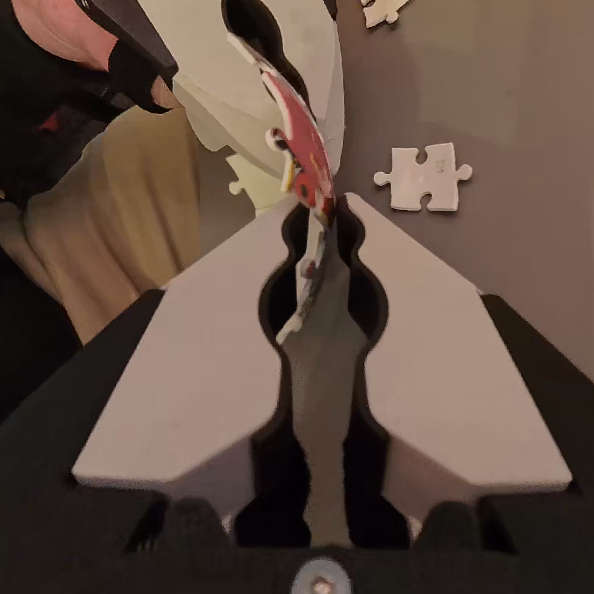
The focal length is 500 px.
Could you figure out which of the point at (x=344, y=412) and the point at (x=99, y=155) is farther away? As for the point at (x=344, y=412) and the point at (x=99, y=155), the farther away is the point at (x=99, y=155).
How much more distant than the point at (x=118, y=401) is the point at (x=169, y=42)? The extra depth of the point at (x=169, y=42) over the point at (x=118, y=401) is 77 mm.
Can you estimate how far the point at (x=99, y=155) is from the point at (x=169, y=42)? The point at (x=99, y=155) lies at a distance from the point at (x=169, y=42) of about 268 mm.
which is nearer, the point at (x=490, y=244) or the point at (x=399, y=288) Of the point at (x=490, y=244) and the point at (x=399, y=288), the lower depth value goes to the point at (x=399, y=288).
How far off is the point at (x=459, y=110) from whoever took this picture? Looking through the camera, the point at (x=459, y=110) is about 187 mm away.
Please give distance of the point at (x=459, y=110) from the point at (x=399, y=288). A string stretched from the point at (x=459, y=110) to the point at (x=399, y=288) would measure 125 mm.
